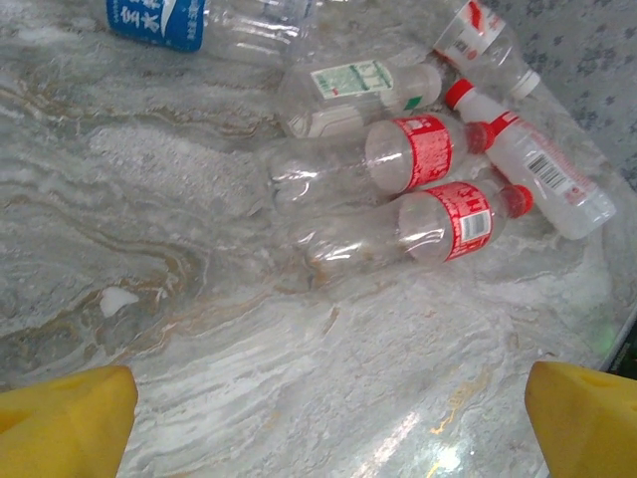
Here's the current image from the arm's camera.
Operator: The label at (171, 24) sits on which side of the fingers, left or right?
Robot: left
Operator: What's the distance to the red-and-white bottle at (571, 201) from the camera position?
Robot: 0.372 meters
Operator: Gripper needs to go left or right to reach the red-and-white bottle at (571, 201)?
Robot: right
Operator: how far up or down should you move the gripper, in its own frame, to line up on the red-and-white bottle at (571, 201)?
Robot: down by 0.056 meters
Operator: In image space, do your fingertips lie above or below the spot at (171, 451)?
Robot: above
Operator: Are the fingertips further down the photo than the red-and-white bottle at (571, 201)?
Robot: yes
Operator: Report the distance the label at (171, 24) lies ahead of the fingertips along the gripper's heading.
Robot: 0.269 meters
